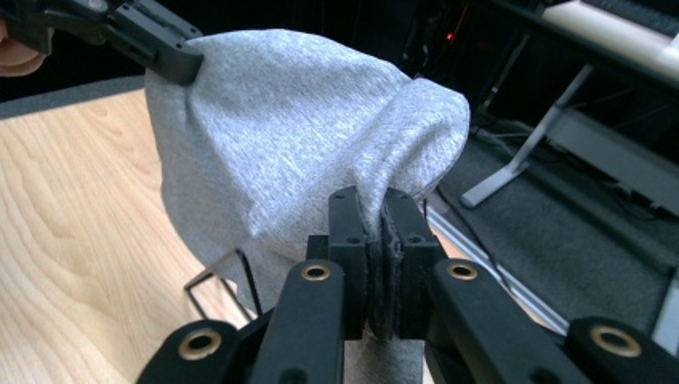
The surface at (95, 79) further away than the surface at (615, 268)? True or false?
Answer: False
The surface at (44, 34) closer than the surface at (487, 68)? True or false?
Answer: True
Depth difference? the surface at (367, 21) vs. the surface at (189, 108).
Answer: 151 centimeters
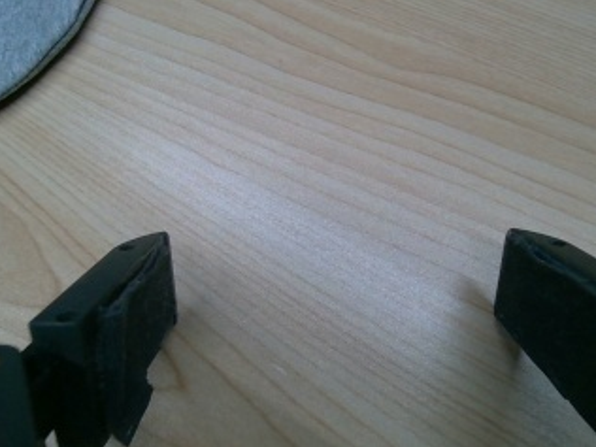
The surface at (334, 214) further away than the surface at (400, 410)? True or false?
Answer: True
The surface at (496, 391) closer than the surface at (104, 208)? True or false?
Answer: True
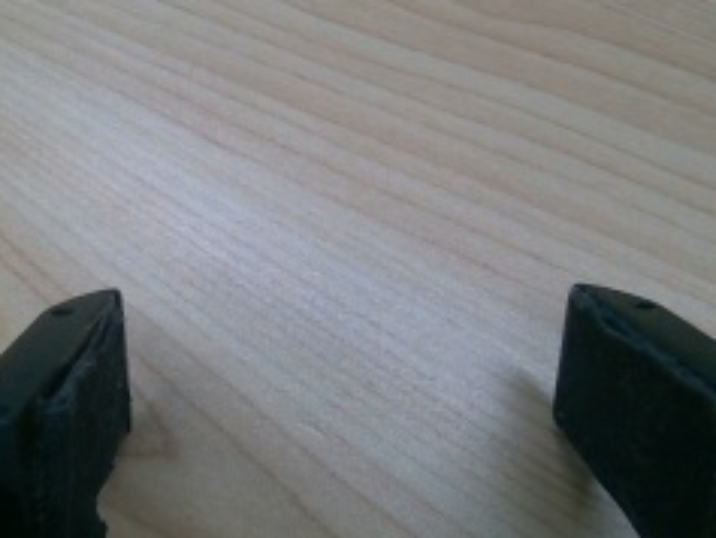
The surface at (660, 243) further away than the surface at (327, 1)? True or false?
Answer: False
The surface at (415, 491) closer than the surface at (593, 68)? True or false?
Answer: True
